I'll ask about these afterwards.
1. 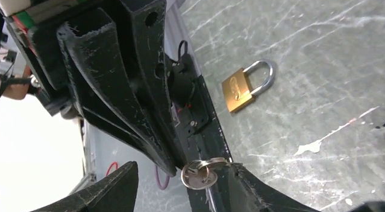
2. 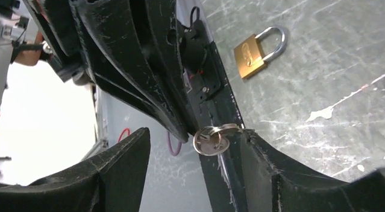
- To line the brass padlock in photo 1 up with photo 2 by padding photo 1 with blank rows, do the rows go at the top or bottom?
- Bottom.
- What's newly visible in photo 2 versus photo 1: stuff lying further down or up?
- Down.
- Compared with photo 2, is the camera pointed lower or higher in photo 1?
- Higher.
